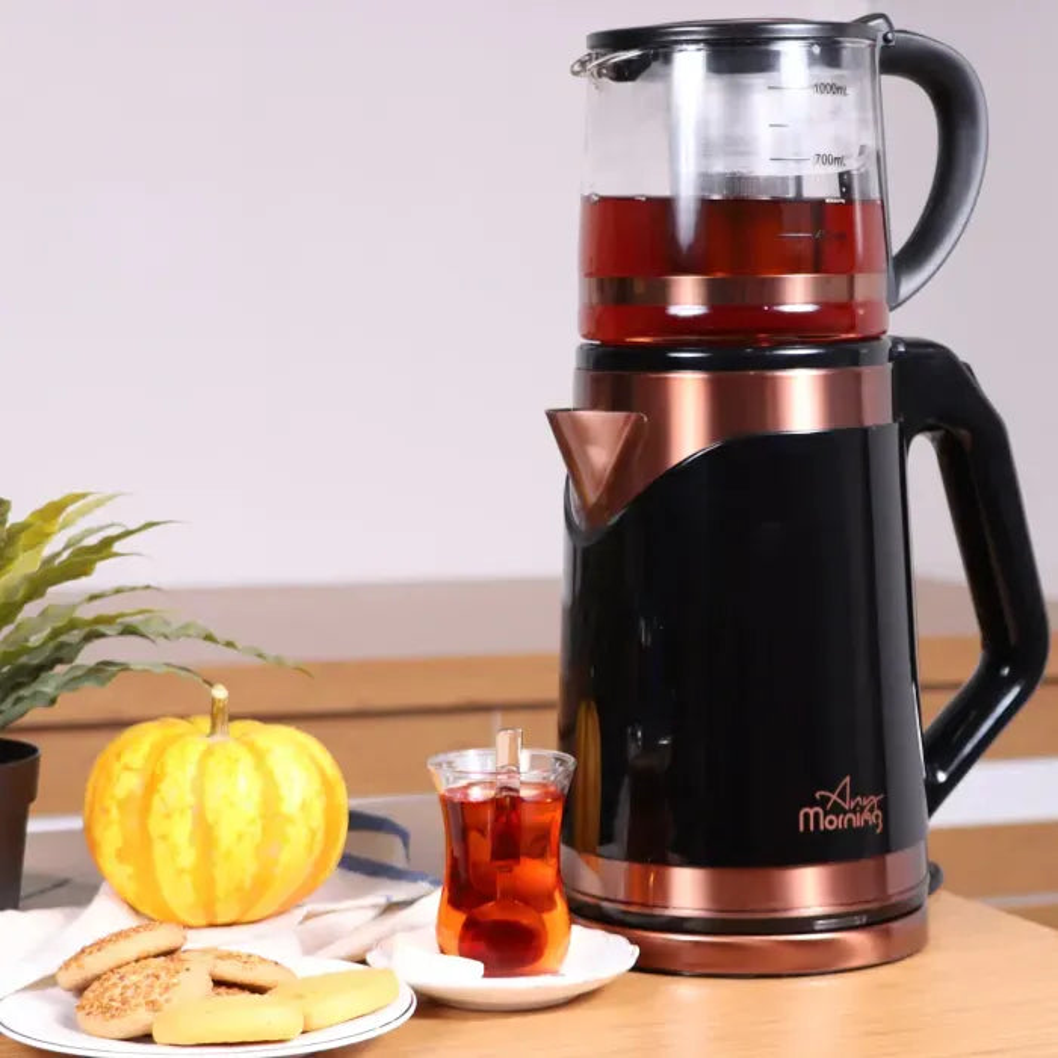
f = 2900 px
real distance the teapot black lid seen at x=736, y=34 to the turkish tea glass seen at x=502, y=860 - 339 millimeters
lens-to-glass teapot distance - 1174 millimeters
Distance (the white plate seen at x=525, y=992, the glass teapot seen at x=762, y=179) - 339 millimeters
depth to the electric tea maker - 1155 millimeters
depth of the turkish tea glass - 1113 millimeters
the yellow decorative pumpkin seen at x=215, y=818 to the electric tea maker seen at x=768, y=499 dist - 263 millimeters
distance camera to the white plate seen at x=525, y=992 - 1102 millimeters
